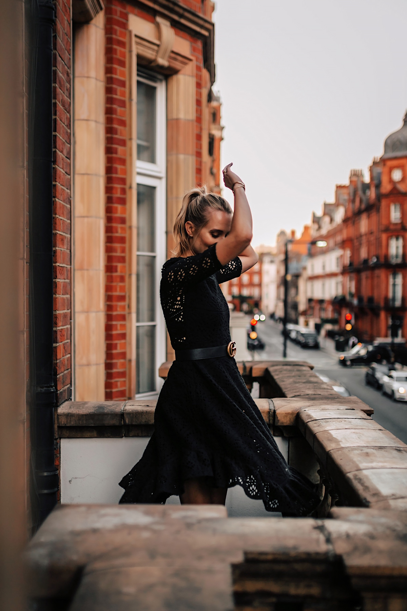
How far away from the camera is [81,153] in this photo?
4.12 m

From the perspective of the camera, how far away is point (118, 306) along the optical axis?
4.58 meters

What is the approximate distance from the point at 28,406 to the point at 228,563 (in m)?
1.57

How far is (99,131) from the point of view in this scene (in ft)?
13.9

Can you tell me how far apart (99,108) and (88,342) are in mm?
1982

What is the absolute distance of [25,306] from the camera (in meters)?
2.48

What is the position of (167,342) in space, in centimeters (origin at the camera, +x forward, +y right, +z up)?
(535, -39, -39)

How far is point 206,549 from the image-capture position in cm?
131

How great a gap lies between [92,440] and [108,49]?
347 centimetres

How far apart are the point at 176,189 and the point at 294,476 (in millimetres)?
3836

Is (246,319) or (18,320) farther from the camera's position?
(246,319)

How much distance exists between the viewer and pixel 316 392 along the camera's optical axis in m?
3.31

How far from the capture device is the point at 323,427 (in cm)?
244

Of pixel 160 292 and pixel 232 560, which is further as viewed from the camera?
pixel 160 292

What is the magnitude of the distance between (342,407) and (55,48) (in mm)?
2593

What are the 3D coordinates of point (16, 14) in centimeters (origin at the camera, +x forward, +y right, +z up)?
(172, -64, 100)

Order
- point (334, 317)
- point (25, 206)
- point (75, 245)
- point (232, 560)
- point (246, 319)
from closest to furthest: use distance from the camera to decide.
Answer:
1. point (232, 560)
2. point (25, 206)
3. point (75, 245)
4. point (246, 319)
5. point (334, 317)

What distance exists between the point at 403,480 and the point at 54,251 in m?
2.04

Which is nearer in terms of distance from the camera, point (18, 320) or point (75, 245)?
point (18, 320)

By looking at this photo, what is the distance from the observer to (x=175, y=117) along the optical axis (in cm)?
537

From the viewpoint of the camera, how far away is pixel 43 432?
257 centimetres

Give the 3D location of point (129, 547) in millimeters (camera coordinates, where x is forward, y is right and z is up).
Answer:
(1320, -195, -636)

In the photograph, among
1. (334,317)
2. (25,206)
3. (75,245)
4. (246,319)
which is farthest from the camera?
(334,317)
